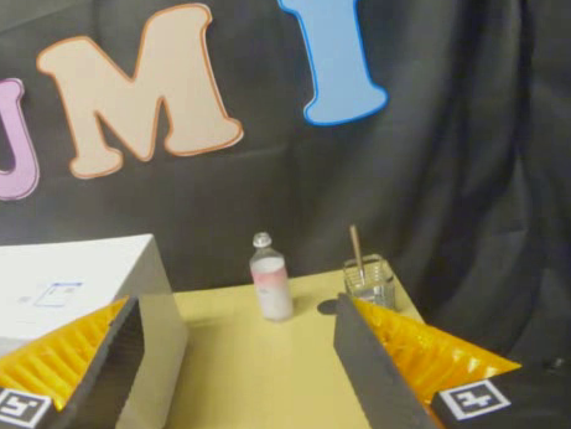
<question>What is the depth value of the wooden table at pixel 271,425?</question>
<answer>I'd say 46.8 centimeters.</answer>
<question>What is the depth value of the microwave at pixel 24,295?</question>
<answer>I'd say 41.5 centimeters.</answer>
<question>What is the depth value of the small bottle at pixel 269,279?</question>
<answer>I'd say 67.8 centimeters.</answer>
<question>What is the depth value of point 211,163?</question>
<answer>I'd say 72.5 centimeters.</answer>
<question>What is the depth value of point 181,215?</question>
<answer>I'd say 77.2 centimeters.</answer>
